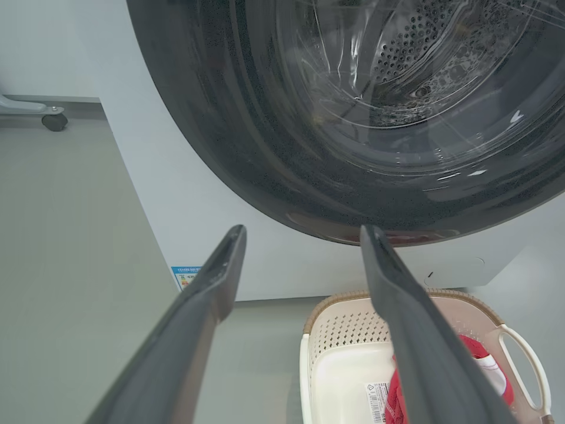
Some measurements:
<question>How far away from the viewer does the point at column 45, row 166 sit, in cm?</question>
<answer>72.0 cm from the camera.</answer>
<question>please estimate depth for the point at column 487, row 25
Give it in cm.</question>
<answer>The point at column 487, row 25 sits about 28.3 cm away.</answer>
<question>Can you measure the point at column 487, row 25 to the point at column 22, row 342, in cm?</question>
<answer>~76.0 cm</answer>
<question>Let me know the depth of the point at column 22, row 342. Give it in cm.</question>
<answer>Looks like 44.7 cm.</answer>
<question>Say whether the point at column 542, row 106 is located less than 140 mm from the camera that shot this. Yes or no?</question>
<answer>no</answer>
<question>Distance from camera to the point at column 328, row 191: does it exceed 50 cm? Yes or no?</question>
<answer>no</answer>
